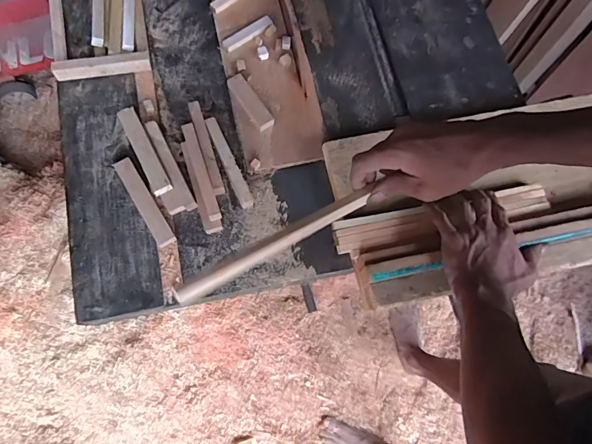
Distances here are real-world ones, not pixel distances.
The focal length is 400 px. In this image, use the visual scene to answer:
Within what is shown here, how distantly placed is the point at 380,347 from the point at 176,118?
883 millimetres

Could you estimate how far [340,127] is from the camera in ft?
2.038

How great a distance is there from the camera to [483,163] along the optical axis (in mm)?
363

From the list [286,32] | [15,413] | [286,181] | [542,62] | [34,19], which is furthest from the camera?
[542,62]

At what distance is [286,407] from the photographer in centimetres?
110.9

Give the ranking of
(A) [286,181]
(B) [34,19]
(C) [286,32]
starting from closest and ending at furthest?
(A) [286,181], (C) [286,32], (B) [34,19]

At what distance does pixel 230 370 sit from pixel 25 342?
507 mm

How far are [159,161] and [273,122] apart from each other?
176mm

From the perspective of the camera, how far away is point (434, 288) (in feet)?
1.672

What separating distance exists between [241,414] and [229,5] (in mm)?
961

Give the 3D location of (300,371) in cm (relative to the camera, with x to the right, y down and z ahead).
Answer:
(1.0, 41.2, 111.2)

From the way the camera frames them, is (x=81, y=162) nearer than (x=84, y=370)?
Yes

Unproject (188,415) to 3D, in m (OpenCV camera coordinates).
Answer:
(-0.275, 0.493, 1.010)

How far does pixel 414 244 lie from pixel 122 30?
0.542m

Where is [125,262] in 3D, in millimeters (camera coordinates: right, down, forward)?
(-231, 54, 532)

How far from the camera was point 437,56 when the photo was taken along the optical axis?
0.670 metres

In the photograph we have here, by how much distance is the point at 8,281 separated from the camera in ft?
3.092

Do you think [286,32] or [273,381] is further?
[273,381]

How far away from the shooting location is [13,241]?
3.157ft

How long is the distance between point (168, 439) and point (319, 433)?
1.320 ft

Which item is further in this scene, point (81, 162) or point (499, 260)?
point (81, 162)

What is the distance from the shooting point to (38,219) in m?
1.006

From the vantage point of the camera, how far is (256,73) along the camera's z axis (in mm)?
630
